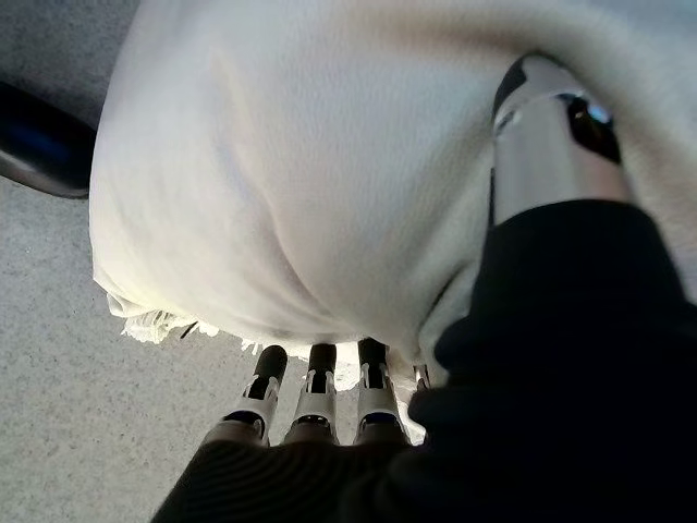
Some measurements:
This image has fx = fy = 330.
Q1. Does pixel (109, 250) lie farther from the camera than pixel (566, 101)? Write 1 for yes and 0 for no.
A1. 1

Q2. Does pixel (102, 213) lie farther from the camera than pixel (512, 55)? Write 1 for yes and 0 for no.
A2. 1

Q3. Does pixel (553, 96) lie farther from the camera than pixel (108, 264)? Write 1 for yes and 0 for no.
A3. 0

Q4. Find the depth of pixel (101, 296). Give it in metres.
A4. 0.290 meters

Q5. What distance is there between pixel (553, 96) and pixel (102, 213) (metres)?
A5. 0.218 meters

